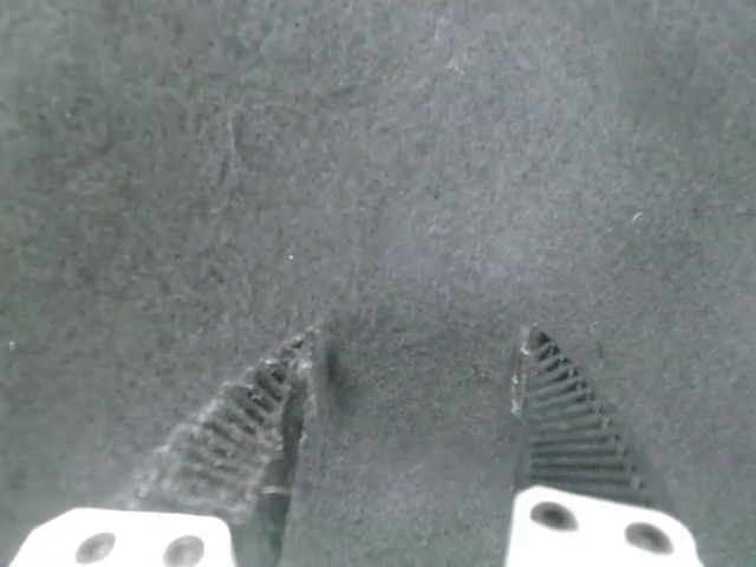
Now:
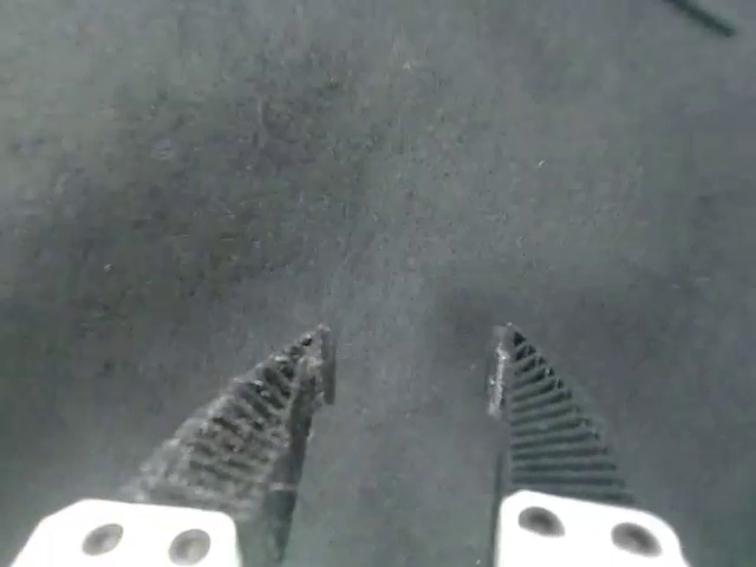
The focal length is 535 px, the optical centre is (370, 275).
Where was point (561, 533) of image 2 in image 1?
on the gripper
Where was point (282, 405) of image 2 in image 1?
on the gripper
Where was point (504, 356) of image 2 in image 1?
moved
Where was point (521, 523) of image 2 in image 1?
on the gripper
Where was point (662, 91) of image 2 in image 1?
out of view
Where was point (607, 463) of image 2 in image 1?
on the gripper
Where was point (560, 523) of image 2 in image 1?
on the gripper
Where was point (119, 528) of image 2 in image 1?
on the gripper
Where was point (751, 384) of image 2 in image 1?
out of view
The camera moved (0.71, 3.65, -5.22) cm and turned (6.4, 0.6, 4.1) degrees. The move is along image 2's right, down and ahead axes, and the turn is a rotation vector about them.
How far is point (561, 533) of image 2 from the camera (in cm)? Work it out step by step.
In image 1: it moves with the camera, so can't triangulate
Estimated depth ≈ 7.4 cm
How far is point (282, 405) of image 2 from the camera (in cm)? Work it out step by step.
In image 1: it moves with the camera, so can't triangulate
Estimated depth ≈ 10.1 cm
